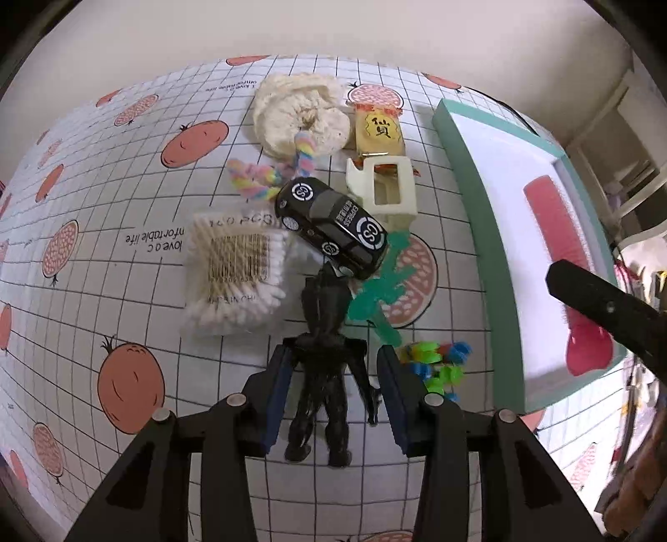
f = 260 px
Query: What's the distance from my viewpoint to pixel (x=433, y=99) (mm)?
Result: 241 mm
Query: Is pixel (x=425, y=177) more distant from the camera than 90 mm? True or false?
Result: true
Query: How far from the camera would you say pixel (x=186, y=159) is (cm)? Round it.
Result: 18 cm
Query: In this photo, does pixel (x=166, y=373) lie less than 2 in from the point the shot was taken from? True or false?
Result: false
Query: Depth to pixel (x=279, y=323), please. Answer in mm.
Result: 147 mm
